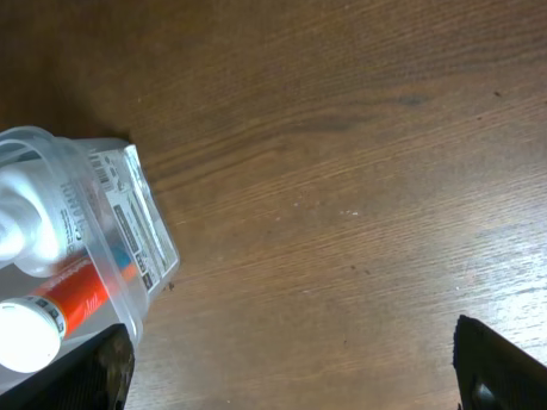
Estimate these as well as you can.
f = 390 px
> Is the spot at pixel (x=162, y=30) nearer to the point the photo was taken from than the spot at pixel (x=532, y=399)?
no
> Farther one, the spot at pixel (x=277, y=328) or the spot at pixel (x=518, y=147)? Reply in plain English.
It's the spot at pixel (x=277, y=328).
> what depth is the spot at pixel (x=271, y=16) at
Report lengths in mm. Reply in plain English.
About 253 mm.
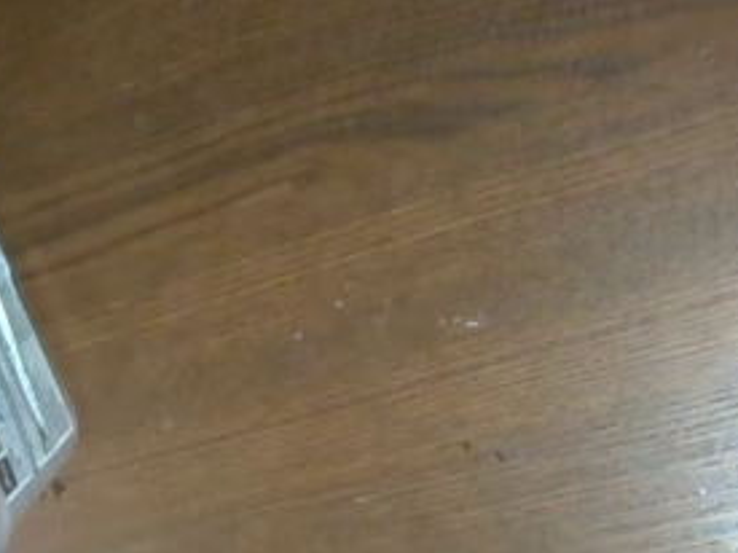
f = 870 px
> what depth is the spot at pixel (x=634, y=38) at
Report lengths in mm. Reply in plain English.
About 260 mm.
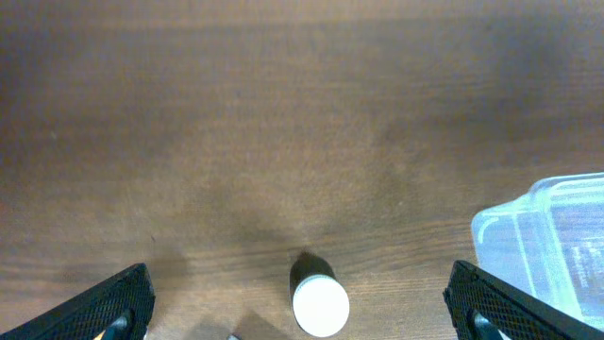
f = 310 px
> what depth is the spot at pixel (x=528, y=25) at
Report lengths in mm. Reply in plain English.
About 359 mm.
